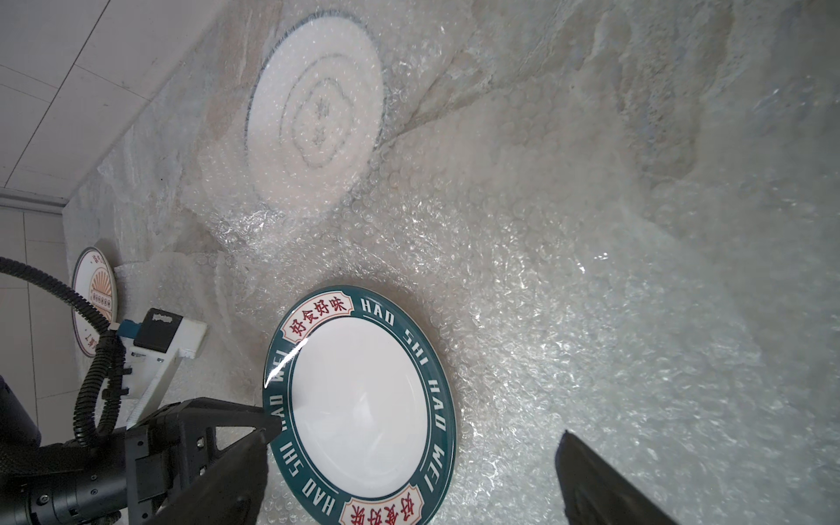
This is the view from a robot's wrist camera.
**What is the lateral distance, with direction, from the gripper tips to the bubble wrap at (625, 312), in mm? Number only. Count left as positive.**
-128

